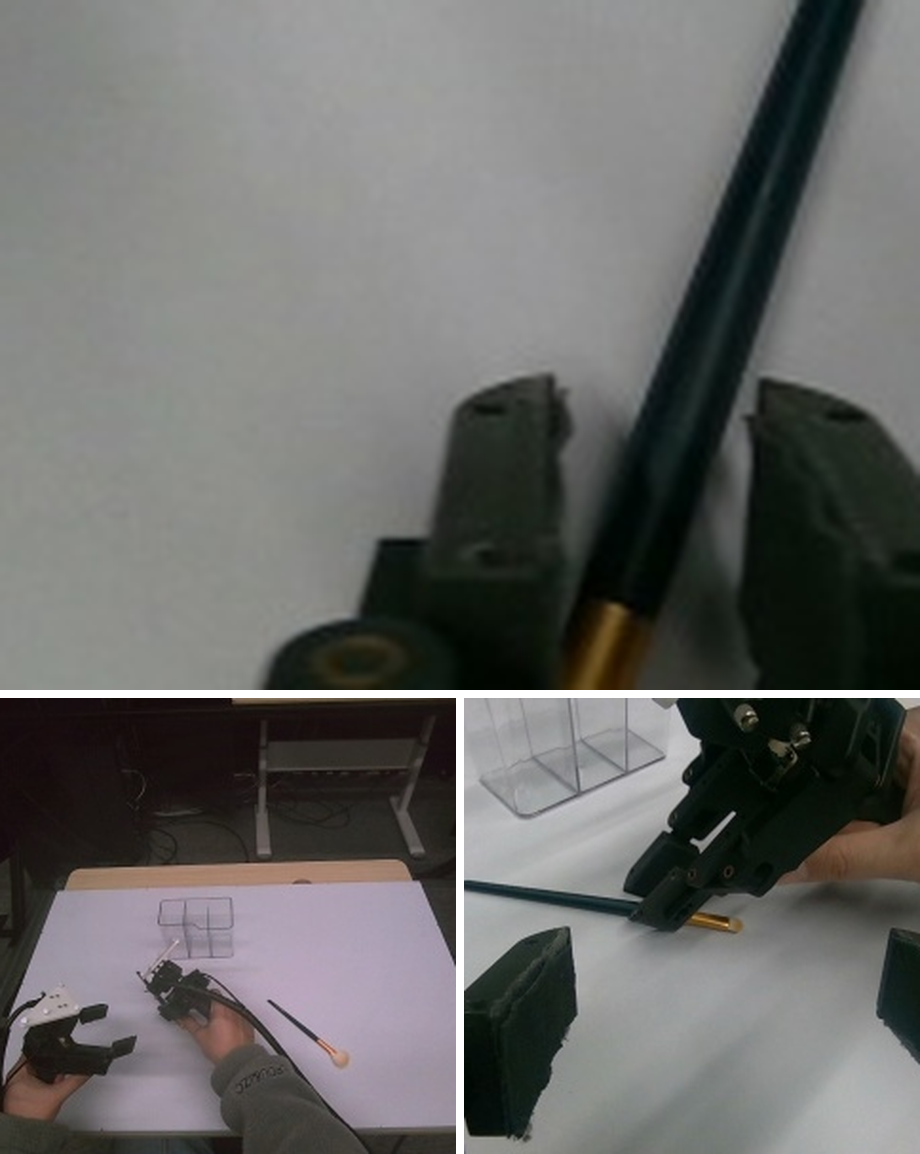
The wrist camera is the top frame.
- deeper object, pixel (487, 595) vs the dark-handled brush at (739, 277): the dark-handled brush at (739, 277)
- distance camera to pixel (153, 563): 116mm
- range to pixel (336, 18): 132mm
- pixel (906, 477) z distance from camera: 78mm
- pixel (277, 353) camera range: 121mm
